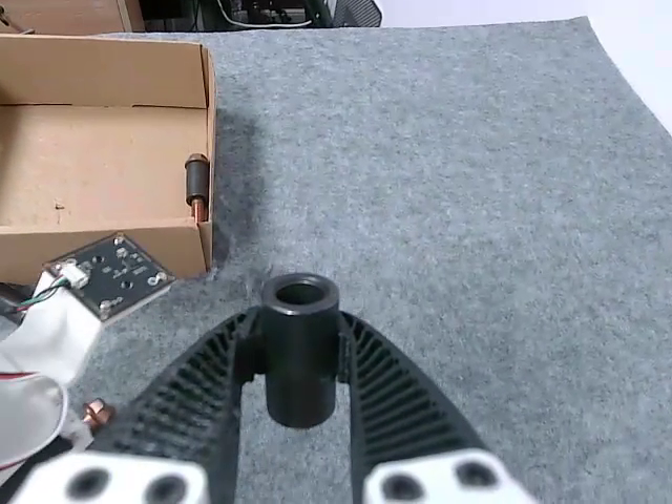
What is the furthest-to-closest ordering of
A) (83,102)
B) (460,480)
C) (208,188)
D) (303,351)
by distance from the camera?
1. (83,102)
2. (208,188)
3. (303,351)
4. (460,480)

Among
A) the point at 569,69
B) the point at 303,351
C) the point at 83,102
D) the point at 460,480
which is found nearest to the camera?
the point at 460,480

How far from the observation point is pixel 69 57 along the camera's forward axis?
39.9cm

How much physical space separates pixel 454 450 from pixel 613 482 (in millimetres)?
298

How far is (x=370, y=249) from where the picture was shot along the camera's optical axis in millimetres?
382

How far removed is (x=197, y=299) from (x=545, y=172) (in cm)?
32.6

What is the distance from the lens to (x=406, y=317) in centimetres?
35.3

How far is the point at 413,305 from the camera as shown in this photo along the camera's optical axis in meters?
0.359

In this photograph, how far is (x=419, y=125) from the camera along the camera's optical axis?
461 mm

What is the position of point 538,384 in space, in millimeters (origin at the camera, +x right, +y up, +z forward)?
(147, -97, 336)

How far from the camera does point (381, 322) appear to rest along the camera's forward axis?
1.141 feet

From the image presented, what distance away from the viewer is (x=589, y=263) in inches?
15.40

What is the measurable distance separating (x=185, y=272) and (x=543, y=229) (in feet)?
0.967

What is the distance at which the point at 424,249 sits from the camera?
387 mm

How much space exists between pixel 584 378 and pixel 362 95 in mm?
317

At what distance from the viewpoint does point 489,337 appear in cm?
35.1

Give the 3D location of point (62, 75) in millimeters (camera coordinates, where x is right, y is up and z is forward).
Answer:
(-228, 147, 410)

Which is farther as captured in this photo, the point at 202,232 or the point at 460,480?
the point at 202,232

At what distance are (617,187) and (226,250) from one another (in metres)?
0.352

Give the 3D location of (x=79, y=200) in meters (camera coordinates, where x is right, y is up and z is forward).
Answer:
(-0.199, 0.037, 0.381)

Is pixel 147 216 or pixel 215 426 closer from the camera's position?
pixel 215 426

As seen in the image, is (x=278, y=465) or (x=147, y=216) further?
(x=147, y=216)
